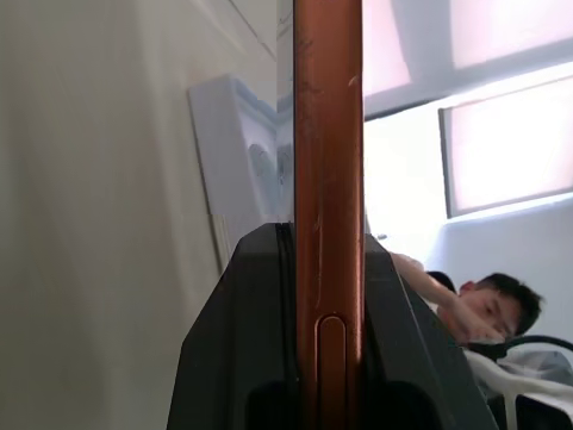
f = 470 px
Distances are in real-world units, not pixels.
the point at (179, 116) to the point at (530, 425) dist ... 22.0 centimetres
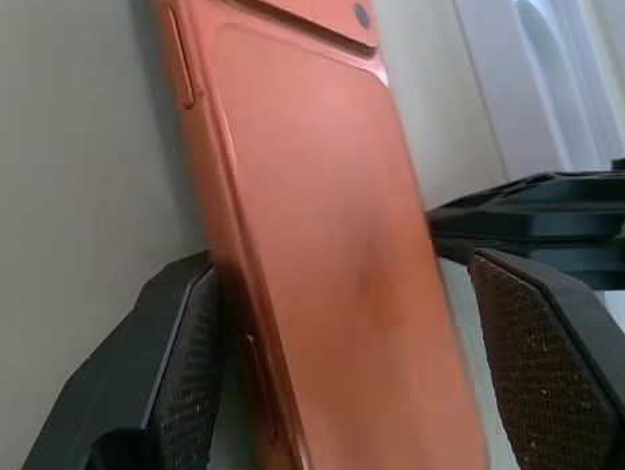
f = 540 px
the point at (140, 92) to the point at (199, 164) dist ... 2.1 centimetres
